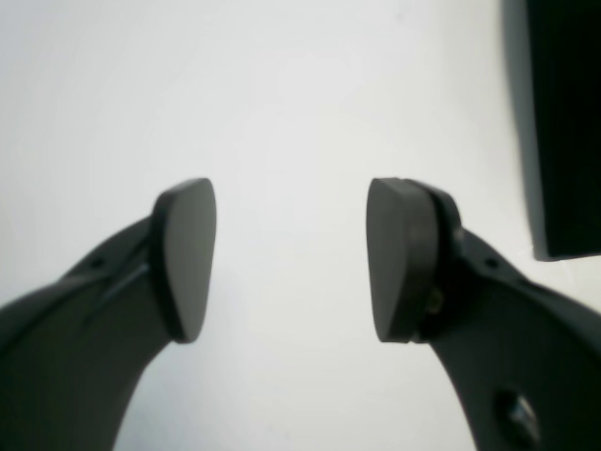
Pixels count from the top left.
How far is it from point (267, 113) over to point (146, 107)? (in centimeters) 8
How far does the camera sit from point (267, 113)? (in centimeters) 24
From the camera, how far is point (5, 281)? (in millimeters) 241
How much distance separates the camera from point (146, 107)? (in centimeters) 25
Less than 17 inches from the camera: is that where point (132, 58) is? Yep.
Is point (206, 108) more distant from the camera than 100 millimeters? Yep.
